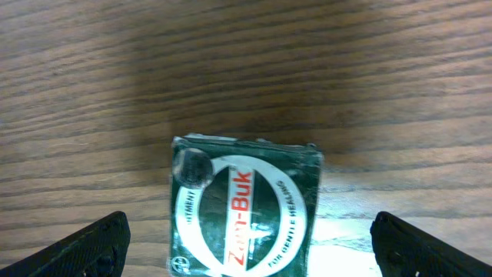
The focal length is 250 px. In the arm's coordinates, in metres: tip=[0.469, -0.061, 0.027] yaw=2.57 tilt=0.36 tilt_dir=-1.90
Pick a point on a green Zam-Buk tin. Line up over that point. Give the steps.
Green Zam-Buk tin: at (244, 181)
Going straight down, the gripper lands at: (247, 219)
Offset right in the picture ≈ -0.001 m
Offset up in the picture ≈ 0.016 m
Picture right, in the arm's axes = (cos(yaw), sin(yaw)) = (cos(2.57), sin(2.57)) = (-0.841, 0.541)
Picture up, in the arm's axes = (-sin(yaw), cos(yaw)) = (-0.541, -0.841)
Move = offset right · picture right + offset up · picture up = -0.001 · (-0.841, 0.541) + 0.016 · (-0.541, -0.841) = (-0.008, -0.014) m
Target = tip + move = (0.469, -0.061) + (-0.008, -0.014) = (0.461, -0.075) m
Distance to move = √((-0.008)² + (-0.014)²) = 0.016 m
Lined up before the move (within 0.02 m)? 0.016 < 0.02, so yes
